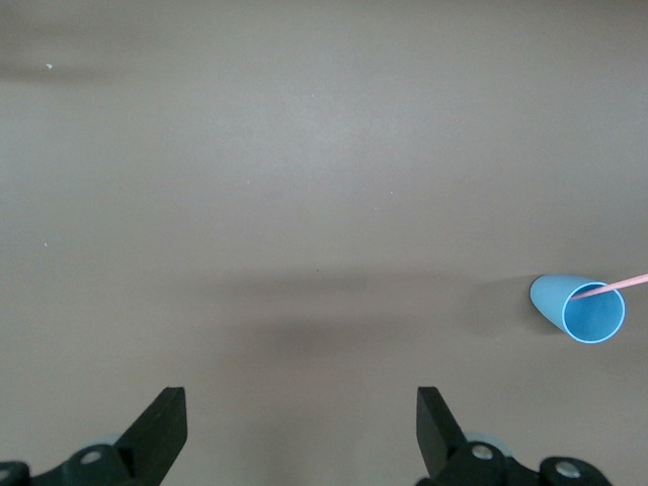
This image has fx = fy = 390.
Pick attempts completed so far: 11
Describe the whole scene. A plain grey-beige surface fills most of the view, with soft shadows across it. A blue cup sits on the right side with a thin pink stick poking out of it. Two black gripper fingers reach in from the bottom edge.
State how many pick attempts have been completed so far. 11 pick attempts have been completed so far.
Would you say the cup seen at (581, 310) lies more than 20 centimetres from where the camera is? Yes
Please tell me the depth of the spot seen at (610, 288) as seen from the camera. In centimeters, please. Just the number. 49.1
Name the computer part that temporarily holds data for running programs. RAM
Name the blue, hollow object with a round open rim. A cup
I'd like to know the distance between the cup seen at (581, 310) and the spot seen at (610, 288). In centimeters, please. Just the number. 7.3
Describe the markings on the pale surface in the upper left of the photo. Tiny white specks
